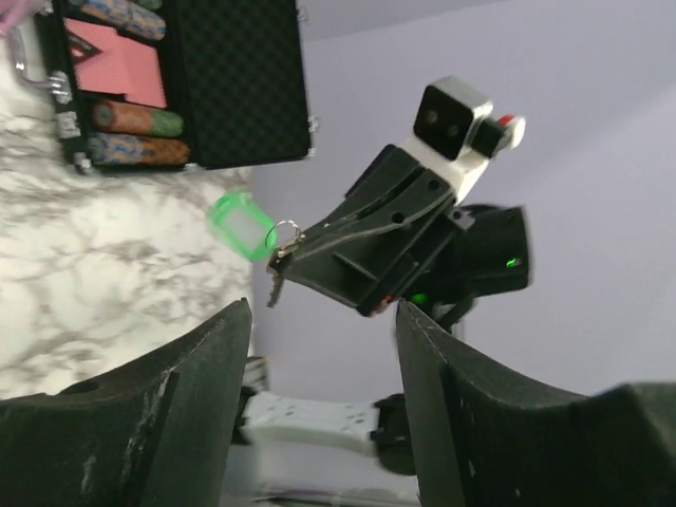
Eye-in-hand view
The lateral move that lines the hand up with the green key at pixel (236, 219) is 4cm to the left.
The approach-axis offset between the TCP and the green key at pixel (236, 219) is 6cm.
